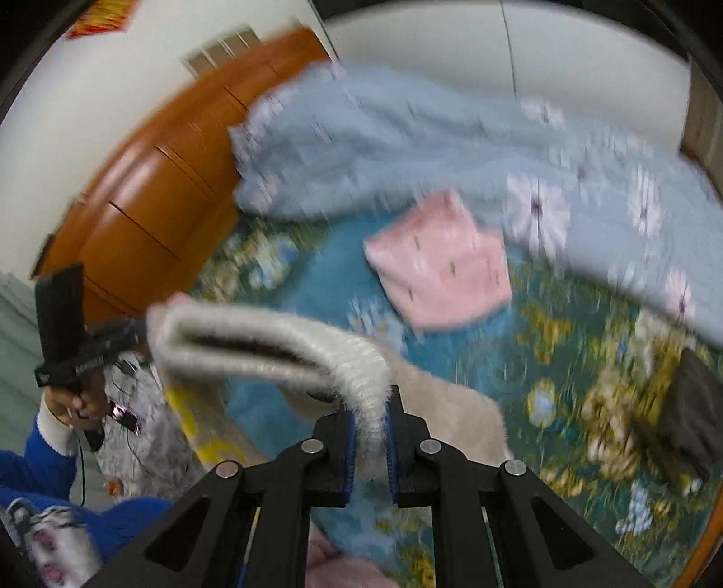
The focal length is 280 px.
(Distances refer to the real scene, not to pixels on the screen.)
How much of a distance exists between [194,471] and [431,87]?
1551 millimetres

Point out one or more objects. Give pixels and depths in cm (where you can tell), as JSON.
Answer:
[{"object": "floral bedsheet", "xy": [565, 362], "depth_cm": 44.8}, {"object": "fuzzy beige sweater", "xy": [280, 339]}]

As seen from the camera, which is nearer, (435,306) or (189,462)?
(435,306)

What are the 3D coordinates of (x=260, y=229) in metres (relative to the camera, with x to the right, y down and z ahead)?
(-0.376, -0.307, 0.894)

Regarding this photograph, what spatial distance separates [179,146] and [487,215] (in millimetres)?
986

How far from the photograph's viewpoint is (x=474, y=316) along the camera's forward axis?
20.80 inches

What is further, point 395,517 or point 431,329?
point 431,329

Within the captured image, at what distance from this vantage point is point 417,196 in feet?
2.143

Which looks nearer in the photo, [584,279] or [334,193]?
[584,279]

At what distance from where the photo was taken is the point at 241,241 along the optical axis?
0.903 meters

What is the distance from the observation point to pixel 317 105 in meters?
0.696

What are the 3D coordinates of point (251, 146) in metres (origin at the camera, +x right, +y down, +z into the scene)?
(-0.407, -0.593, 0.778)

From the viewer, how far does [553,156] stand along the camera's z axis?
570mm

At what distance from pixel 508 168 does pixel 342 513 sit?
893mm

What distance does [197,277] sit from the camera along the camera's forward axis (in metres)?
0.924

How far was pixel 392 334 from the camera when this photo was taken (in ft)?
1.945

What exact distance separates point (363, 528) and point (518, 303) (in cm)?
55.8

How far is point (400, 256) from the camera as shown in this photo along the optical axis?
0.584 metres
